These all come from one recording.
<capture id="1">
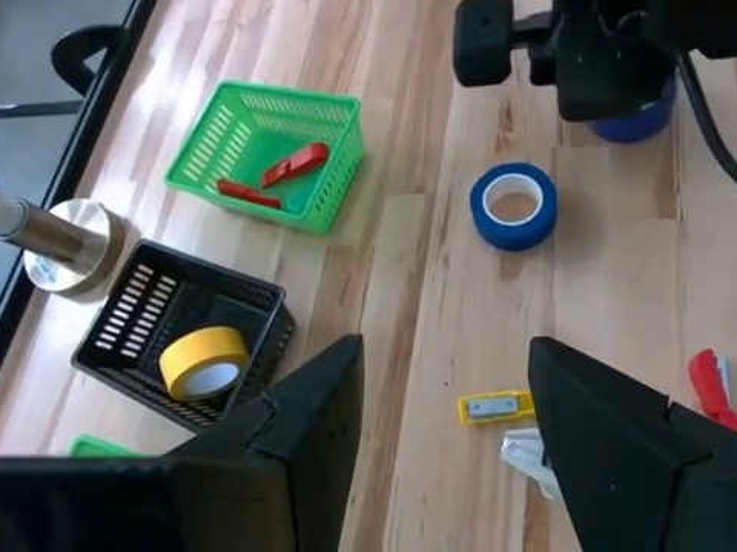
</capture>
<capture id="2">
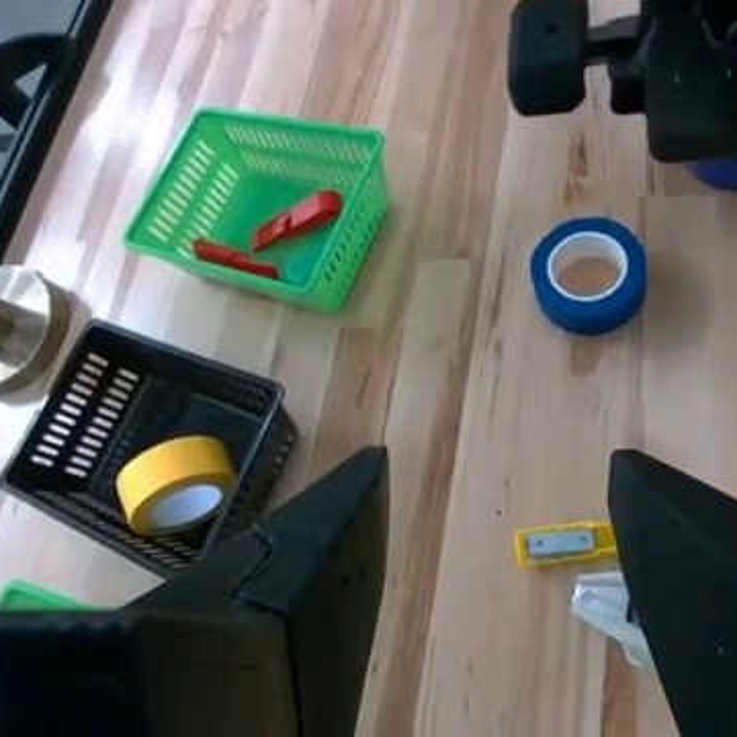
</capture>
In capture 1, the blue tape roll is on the right.
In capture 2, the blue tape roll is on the right.
